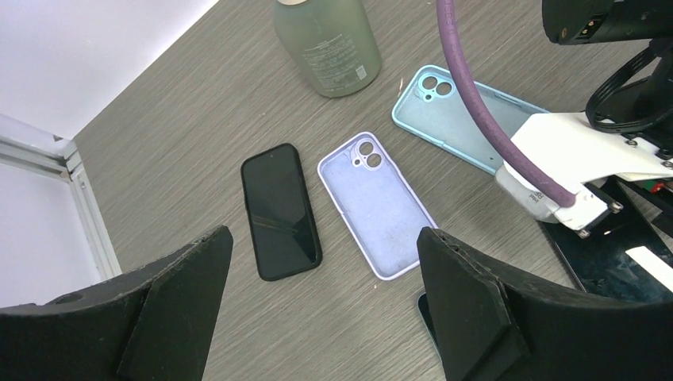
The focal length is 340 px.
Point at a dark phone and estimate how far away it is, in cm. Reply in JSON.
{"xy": [609, 274], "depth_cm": 27.5}
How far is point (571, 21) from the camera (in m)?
0.147
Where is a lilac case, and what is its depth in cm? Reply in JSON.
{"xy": [379, 206], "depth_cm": 35.8}
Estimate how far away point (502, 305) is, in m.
0.078
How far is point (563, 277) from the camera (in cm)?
29.1
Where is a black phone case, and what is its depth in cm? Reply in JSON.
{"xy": [286, 144], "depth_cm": 40.7}
